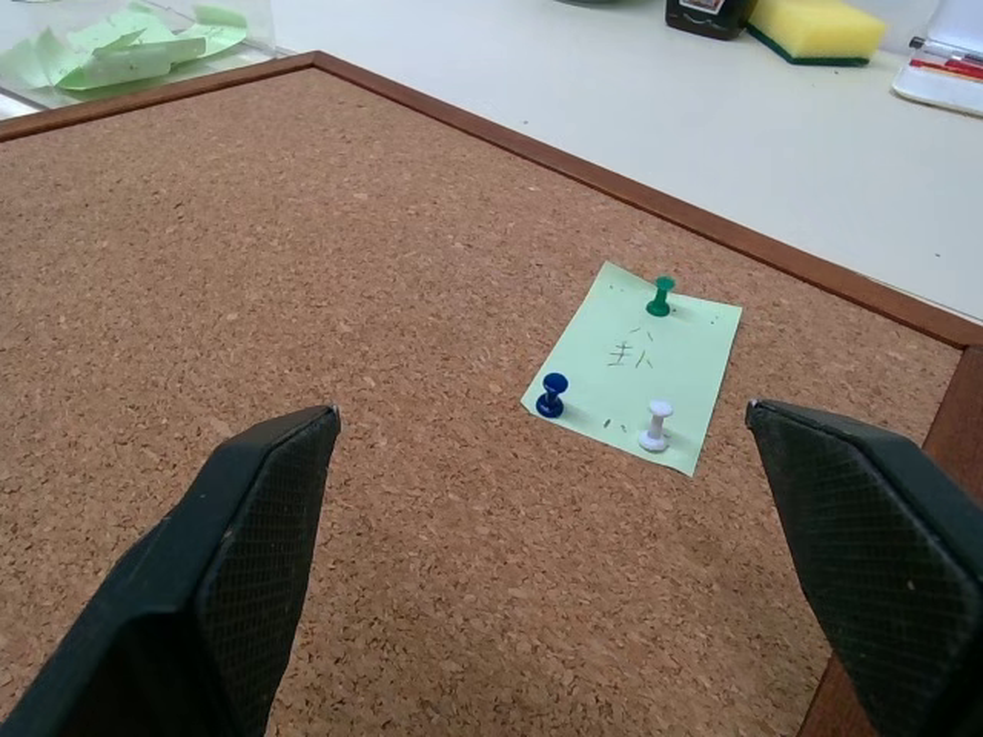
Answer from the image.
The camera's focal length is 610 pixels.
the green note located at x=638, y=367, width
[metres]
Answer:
0.051
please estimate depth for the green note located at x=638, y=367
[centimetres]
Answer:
18.8
